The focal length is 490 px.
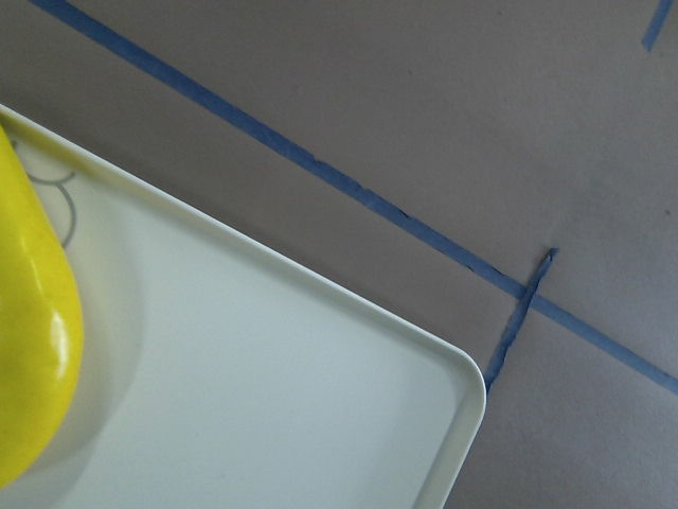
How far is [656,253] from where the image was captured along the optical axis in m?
0.36

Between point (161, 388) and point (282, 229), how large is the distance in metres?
0.10

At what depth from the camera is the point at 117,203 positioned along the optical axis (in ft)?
0.82

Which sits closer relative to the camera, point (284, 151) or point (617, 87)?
point (284, 151)

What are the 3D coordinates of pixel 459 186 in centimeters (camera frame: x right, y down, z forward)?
(7.5, -4.5, 31.0)

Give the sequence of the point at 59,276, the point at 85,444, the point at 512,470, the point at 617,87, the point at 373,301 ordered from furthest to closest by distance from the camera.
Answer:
the point at 617,87 → the point at 512,470 → the point at 373,301 → the point at 85,444 → the point at 59,276

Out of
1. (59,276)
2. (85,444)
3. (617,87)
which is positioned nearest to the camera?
(59,276)

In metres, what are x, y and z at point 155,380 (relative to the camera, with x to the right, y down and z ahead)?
(-0.096, 0.064, 0.256)

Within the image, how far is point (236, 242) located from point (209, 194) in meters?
0.03

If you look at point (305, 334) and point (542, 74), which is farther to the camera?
point (542, 74)

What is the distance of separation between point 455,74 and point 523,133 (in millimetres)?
61

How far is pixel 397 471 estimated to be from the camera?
295 mm

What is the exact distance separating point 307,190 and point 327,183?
13 millimetres

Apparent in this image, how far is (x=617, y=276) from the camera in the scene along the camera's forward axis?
13.65 inches

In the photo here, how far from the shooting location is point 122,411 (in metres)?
0.25

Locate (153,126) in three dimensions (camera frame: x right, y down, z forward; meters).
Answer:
(-0.097, -0.068, 0.257)

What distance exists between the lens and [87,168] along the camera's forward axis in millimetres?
246

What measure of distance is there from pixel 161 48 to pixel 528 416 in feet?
1.03

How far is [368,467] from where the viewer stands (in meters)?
0.29

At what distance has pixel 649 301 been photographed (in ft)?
1.17

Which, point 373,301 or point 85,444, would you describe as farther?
point 373,301

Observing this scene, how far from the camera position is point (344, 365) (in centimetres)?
28.6
